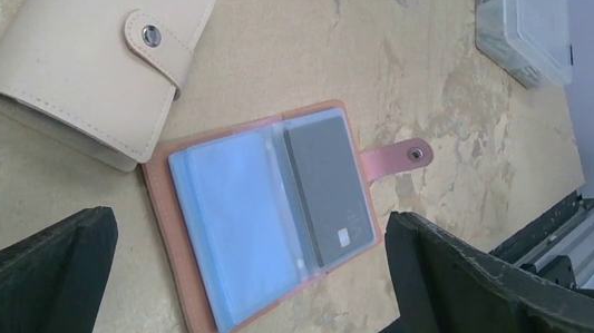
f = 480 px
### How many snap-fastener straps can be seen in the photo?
Two

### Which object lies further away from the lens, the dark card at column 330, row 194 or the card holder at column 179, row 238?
dark card

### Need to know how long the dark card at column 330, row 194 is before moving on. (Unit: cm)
9

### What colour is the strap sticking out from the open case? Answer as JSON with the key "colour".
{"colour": "pink"}

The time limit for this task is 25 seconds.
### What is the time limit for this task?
25 seconds

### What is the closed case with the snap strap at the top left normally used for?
Holding cards or money

